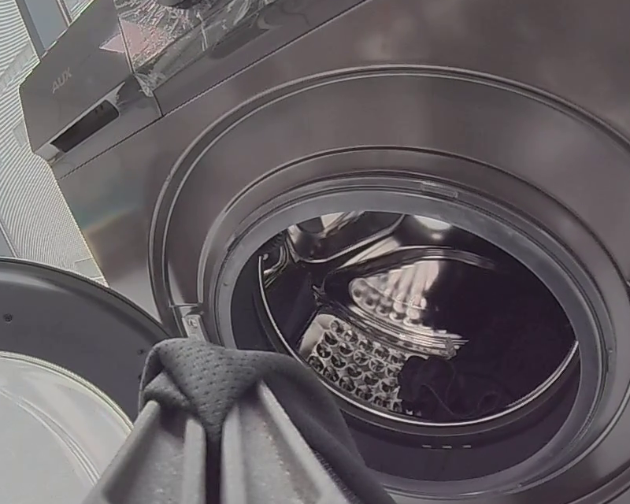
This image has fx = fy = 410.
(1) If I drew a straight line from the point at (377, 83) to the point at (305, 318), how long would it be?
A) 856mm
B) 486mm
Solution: B)
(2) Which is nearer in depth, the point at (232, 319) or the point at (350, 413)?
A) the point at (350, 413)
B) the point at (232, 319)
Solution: B)
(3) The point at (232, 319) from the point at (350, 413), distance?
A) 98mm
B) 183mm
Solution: B)
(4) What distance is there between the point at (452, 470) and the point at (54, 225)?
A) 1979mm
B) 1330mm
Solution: A)
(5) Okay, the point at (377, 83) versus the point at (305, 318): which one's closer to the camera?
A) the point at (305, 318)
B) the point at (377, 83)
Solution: B)
